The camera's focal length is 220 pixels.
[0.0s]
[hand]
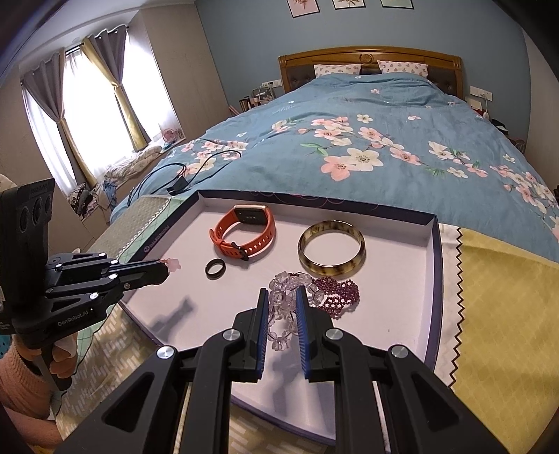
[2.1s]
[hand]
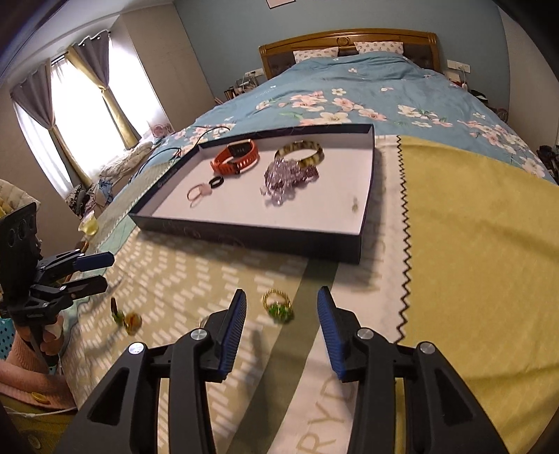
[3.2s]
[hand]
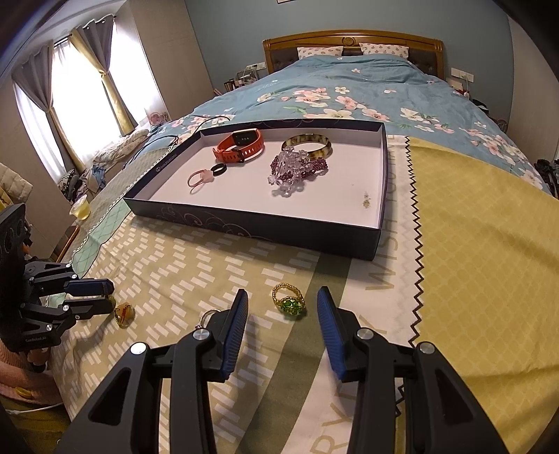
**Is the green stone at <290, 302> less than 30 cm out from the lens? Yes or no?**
Yes

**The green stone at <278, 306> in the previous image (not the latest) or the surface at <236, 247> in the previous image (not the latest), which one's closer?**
The green stone at <278, 306> in the previous image (not the latest)

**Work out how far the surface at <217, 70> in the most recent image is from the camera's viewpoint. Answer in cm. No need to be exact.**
Roughly 204 cm

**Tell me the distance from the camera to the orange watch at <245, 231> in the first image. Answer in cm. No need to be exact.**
Roughly 24 cm

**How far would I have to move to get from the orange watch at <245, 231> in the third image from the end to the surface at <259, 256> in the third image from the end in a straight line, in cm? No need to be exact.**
Roughly 5 cm

